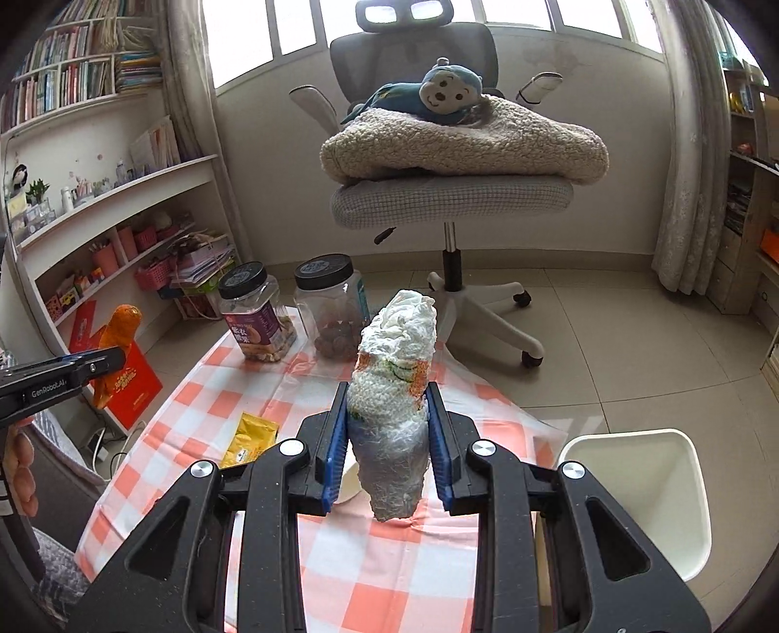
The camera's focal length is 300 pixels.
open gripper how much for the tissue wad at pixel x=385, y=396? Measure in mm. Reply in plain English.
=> A gripper closing on the tissue wad at pixel x=385, y=396 needs an opening of about 29 mm.
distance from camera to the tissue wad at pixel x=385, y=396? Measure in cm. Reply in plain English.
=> Looking through the camera, the tissue wad at pixel x=385, y=396 is about 9.6 cm away.
